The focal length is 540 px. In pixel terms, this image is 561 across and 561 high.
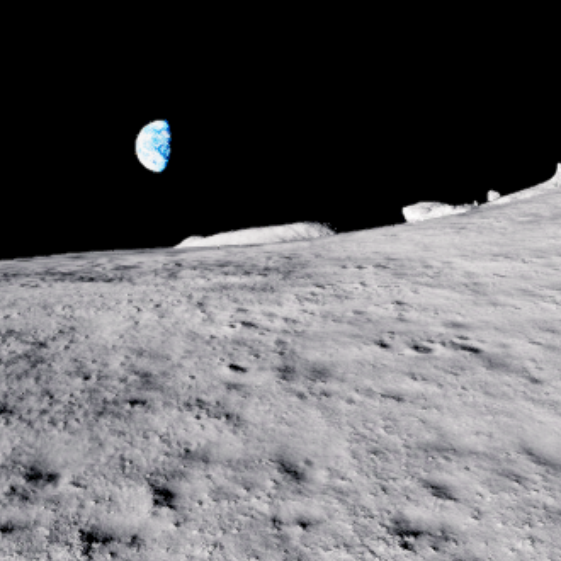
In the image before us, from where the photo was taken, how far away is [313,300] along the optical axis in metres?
19.6

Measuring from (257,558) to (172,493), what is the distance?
2166 millimetres

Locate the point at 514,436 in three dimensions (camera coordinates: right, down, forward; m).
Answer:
(4.09, 2.74, 8.79)

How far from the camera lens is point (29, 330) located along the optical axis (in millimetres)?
19596

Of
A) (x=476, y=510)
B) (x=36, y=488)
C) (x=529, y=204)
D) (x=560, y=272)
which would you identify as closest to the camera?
(x=476, y=510)

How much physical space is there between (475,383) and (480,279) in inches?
357

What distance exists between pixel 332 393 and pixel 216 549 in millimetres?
4830

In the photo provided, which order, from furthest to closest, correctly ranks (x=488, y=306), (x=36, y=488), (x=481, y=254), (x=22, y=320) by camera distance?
(x=481, y=254), (x=22, y=320), (x=488, y=306), (x=36, y=488)

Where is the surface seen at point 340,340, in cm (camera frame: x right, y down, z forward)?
(171, 168, 1466)

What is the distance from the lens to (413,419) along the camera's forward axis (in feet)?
32.4

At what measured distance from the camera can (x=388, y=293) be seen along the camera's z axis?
753 inches

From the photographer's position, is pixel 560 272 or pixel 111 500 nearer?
pixel 111 500

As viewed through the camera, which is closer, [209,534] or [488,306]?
[209,534]

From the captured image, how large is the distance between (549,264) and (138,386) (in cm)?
1529

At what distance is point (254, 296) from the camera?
21.4 meters

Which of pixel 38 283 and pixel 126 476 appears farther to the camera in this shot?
pixel 38 283

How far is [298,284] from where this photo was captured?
74.2ft

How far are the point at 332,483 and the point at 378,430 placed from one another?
5.79 ft

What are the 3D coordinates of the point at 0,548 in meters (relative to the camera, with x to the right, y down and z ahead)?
(-3.59, 3.57, 7.74)

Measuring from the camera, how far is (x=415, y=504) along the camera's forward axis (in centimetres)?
741

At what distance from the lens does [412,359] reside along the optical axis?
12.7 m

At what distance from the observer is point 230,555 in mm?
6952

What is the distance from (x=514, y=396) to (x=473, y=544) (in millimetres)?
4419
